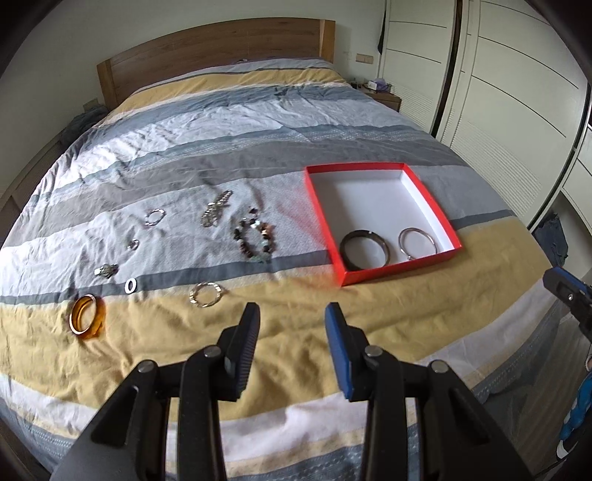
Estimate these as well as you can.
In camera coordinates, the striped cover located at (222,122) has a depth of 63 centimetres.
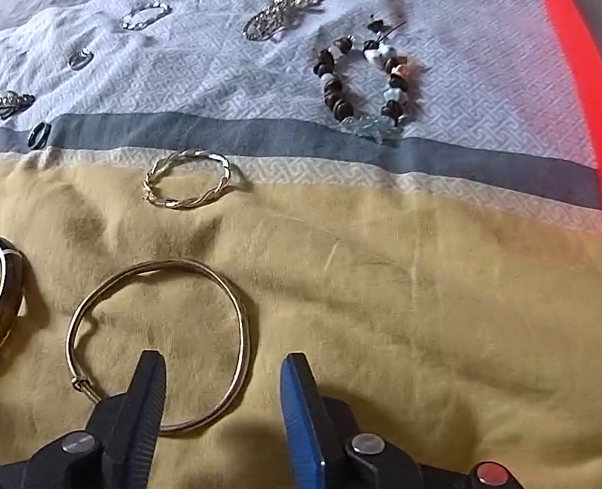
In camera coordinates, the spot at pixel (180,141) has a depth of 20 centimetres.
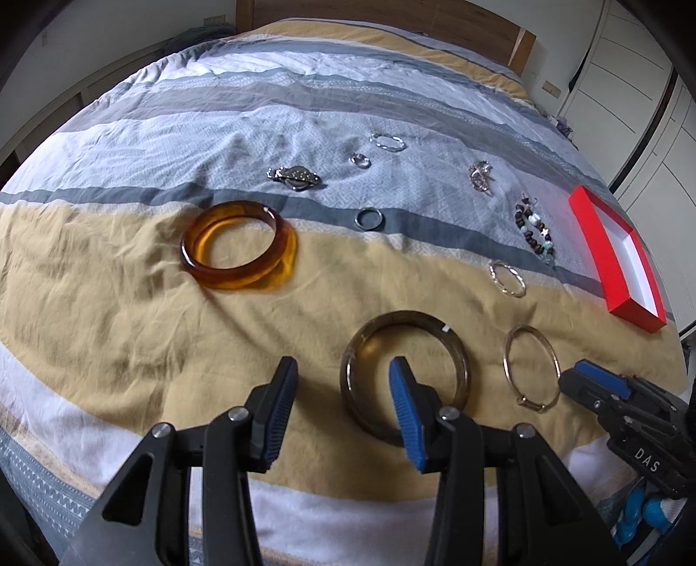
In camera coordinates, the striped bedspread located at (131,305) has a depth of 14 centimetres.
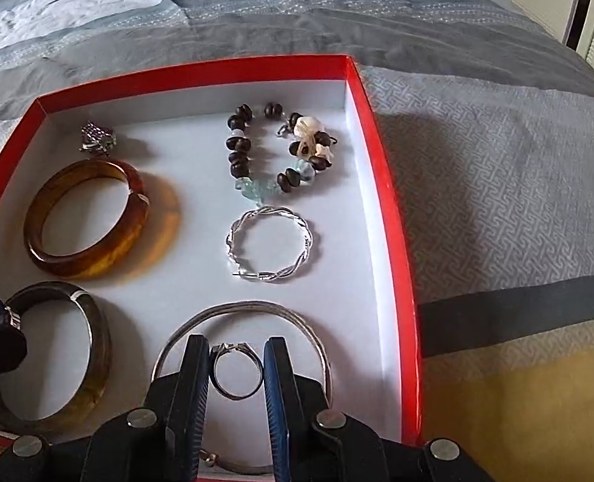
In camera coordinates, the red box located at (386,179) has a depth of 14 centimetres.
